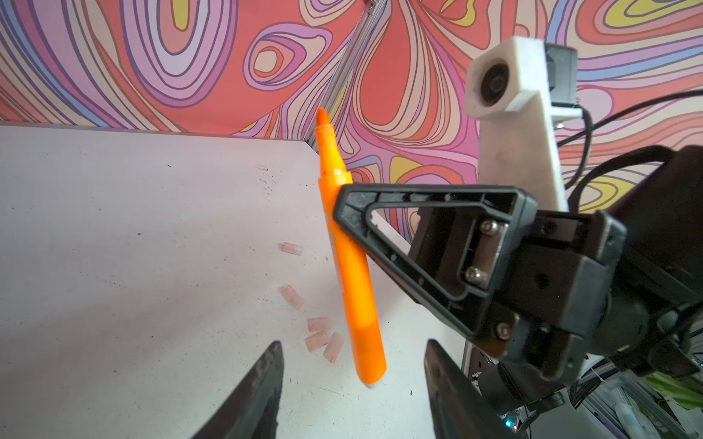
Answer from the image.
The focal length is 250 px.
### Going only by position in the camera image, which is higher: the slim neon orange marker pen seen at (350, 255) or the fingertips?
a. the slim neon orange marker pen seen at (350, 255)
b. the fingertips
a

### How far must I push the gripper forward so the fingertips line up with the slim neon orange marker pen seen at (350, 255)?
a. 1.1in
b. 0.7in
a

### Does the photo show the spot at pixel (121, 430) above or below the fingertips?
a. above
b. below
b

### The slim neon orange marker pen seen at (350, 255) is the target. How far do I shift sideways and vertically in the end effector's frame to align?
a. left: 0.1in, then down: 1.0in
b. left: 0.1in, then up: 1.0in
b

